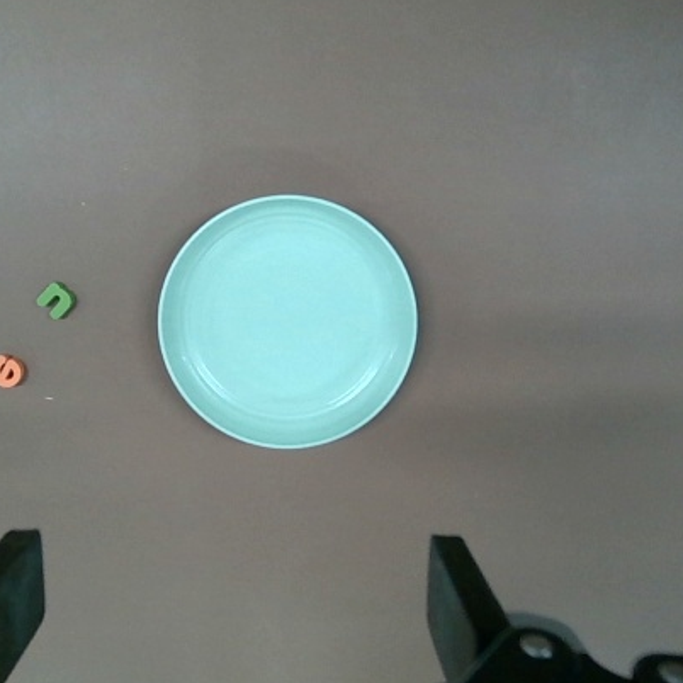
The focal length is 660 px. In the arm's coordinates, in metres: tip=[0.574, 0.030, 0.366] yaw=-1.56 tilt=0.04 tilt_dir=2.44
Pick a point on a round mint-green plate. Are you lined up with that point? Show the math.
Round mint-green plate: at (286, 299)
Where the gripper would land: (279, 317)
Error right in the picture: about 0.006 m
Error up in the picture: about 0.015 m
Picture right, in the arm's axes = (cos(yaw), sin(yaw)) = (cos(-1.56), sin(-1.56)) = (0.011, -1.000)
Picture up, in the arm's axes = (-sin(yaw), cos(yaw)) = (1.000, 0.011)
Move = error right * picture right + error up * picture up = 0.006 * (0.011, -1.000) + 0.015 * (1.000, 0.011) = (0.015, -0.006) m
Target = tip + move = (0.574, 0.030) + (0.015, -0.006) = (0.589, 0.024) m
Distance to move = sqrt(0.015^2 + (-0.006)^2) = 0.016 m
Lined up (within 0.02 m)? 0.016 < 0.02, so yes
